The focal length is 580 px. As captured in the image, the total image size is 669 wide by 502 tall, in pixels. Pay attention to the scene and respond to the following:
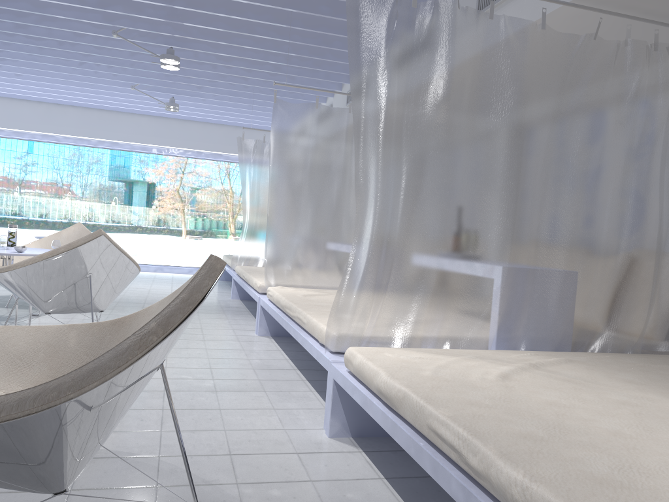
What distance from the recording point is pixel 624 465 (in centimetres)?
121

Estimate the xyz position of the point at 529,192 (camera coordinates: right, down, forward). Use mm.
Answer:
(894, -268, 2655)

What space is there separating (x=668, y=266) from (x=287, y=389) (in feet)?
6.69

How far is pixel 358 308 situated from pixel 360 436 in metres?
0.53

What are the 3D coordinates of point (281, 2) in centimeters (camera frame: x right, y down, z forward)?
(-39, -181, 423)

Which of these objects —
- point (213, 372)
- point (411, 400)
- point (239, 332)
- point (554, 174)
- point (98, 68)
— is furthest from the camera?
point (98, 68)

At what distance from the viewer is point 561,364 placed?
86.8 inches

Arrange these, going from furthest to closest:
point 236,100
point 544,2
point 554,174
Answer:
point 236,100 > point 544,2 > point 554,174

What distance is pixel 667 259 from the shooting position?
2.92 m

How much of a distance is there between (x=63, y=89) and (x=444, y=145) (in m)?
6.81

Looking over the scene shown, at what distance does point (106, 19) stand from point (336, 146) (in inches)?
88.5

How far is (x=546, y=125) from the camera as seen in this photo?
2.69 meters

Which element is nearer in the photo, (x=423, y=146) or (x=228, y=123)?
(x=423, y=146)

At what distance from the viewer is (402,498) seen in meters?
1.88

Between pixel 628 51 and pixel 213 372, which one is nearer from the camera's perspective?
pixel 628 51

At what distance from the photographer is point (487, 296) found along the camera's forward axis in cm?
259

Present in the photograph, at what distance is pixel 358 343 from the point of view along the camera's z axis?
7.93 feet

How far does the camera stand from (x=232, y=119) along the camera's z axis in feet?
29.5

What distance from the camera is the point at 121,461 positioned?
1988 millimetres

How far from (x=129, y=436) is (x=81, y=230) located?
12.5 ft

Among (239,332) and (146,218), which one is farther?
(146,218)

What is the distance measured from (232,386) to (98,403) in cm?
190

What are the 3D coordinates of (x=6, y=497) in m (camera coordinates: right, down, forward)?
(-0.95, 0.72, 1.68)
